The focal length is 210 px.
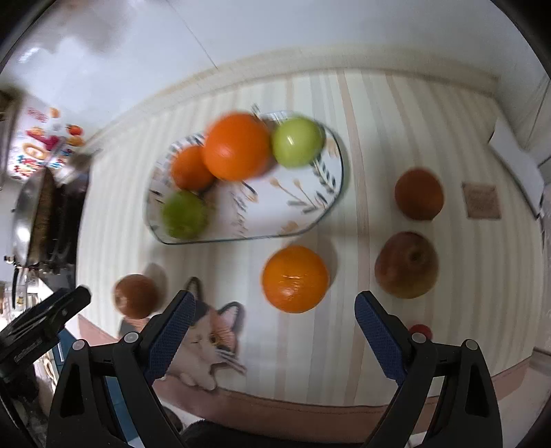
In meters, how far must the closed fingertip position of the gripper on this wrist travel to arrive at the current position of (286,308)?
0.065

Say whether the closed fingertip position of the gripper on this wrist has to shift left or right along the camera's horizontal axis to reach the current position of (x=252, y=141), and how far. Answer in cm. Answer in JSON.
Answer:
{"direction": "left", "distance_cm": 2.2}

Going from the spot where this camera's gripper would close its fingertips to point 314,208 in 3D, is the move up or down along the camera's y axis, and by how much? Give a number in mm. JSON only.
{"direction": "up", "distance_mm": 63}

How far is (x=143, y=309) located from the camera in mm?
237

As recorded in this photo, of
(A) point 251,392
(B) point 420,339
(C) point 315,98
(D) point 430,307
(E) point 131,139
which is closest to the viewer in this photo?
(B) point 420,339

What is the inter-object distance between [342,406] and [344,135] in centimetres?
33.5

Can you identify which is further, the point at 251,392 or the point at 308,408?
the point at 251,392

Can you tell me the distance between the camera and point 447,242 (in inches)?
7.27

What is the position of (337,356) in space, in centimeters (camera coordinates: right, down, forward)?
(6.9, 13.4, 19.8)

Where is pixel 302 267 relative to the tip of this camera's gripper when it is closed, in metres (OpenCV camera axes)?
(0.024, -0.008, 0.053)

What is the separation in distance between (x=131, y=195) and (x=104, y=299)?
219mm

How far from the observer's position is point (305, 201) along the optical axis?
229 millimetres

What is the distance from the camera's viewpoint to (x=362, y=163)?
22.8 centimetres

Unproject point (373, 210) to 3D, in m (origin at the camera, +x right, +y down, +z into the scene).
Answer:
(0.109, -0.026, 0.217)

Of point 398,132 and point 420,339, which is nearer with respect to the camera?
point 420,339

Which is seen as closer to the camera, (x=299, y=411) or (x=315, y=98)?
(x=299, y=411)

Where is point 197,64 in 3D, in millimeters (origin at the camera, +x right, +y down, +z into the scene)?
(-129, -288, 258)

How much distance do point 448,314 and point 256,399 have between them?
0.254 metres

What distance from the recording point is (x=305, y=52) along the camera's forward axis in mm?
235

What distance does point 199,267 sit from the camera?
0.861ft

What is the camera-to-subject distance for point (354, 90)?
0.247 metres

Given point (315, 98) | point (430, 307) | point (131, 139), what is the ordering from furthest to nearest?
point (131, 139)
point (315, 98)
point (430, 307)

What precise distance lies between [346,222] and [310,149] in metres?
0.086

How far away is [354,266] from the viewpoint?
21.2 cm

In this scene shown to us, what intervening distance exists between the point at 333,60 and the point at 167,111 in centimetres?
33.6

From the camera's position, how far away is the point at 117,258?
0.317 meters

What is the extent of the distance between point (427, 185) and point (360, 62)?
0.240 metres
